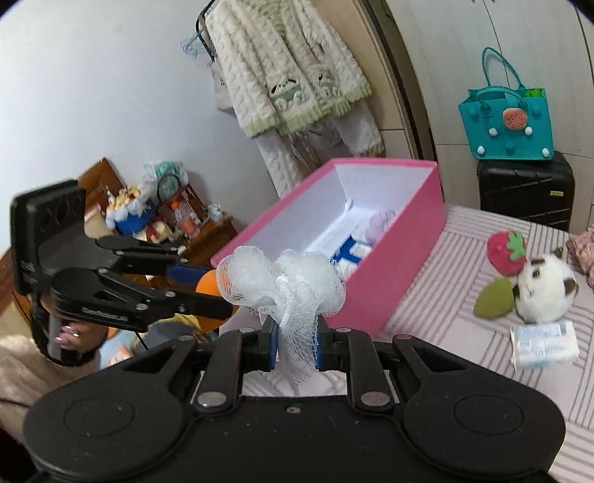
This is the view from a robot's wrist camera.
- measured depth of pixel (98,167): 106 centimetres
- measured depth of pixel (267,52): 79 centimetres
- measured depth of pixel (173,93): 117 centimetres
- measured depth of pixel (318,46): 87 centimetres
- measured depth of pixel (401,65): 80 centimetres
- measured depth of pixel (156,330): 87 centimetres
